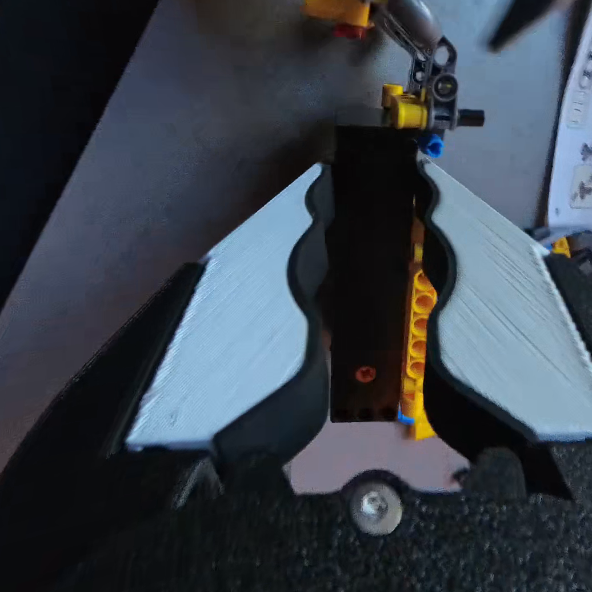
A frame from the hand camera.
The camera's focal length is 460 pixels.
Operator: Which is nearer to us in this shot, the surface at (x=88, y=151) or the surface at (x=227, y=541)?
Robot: The surface at (x=227, y=541), I think.
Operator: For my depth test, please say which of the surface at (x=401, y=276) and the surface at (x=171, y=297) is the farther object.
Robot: The surface at (x=401, y=276), I'd say.
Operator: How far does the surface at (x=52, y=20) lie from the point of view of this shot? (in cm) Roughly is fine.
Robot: Depth: 22 cm.
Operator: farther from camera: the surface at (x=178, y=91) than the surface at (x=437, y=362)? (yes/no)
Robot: Yes.
